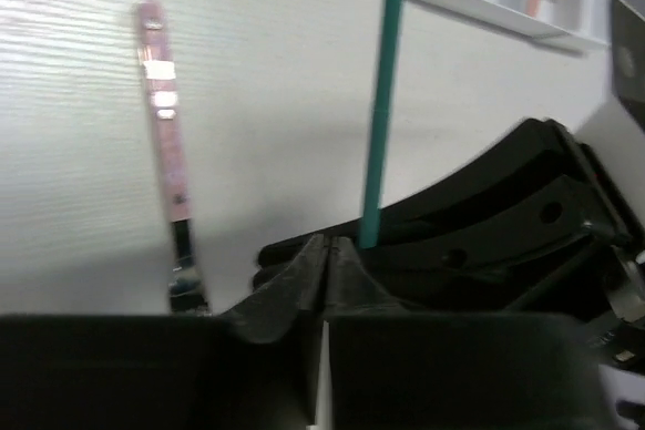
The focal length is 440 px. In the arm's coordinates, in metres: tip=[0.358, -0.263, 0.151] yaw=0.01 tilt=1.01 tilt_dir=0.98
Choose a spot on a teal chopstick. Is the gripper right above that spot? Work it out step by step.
Teal chopstick: at (368, 227)
Going straight down, the gripper lands at: (187, 208)
Gap right in the picture: about 0.018 m
Gap up in the picture: about 0.005 m (measured parallel to the ground, though from here the point appears below the landing spot)
Picture right, in the arm's axes = (cos(yaw), sin(yaw)) = (cos(0.01), sin(0.01)) = (1.000, 0.010)
Picture up, in the arm's axes = (-sin(yaw), cos(yaw)) = (-0.010, 1.000)
Move = gap right * picture right + gap up * picture up = 0.018 * (1.000, 0.010) + 0.005 * (-0.010, 1.000) = (0.018, 0.005) m
Target = tip + move = (0.358, -0.263) + (0.018, 0.005) = (0.376, -0.258) m
Length of the move = sqrt(0.018^2 + 0.005^2) = 0.019 m
Lined up (within 0.02 m)? 0.019 < 0.02, so yes
